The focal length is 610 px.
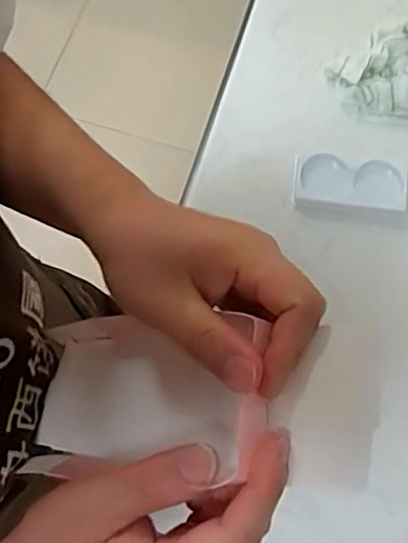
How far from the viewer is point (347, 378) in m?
0.731

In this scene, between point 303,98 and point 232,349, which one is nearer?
point 232,349

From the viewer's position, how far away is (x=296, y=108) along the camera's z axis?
813 millimetres

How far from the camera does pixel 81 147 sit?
35.0 cm

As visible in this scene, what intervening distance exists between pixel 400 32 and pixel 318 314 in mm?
664

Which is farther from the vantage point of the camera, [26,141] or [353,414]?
[353,414]

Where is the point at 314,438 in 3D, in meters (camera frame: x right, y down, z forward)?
(0.132, 0.199, 0.708)

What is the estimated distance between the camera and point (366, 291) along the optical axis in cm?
74.1

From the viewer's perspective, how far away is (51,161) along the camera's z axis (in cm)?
34.6

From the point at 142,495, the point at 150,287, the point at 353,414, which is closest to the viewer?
the point at 142,495

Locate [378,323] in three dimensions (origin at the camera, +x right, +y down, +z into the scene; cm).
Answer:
(21.4, 6.4, 73.5)

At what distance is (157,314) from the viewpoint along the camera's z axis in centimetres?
28.6

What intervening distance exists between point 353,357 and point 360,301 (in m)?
0.069

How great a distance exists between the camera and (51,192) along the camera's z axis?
13.57 inches

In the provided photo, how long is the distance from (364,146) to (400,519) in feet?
1.471

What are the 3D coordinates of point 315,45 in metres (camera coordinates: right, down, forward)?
(0.157, -0.315, 0.857)

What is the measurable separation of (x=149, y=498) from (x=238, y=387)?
62mm

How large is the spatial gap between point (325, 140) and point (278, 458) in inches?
22.53

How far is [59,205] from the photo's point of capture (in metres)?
0.342

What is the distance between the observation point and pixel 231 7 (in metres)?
2.158

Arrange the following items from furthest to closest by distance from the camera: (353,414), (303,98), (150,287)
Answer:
(303,98) → (353,414) → (150,287)

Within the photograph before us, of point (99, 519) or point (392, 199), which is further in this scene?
point (392, 199)

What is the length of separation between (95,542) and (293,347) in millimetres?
123
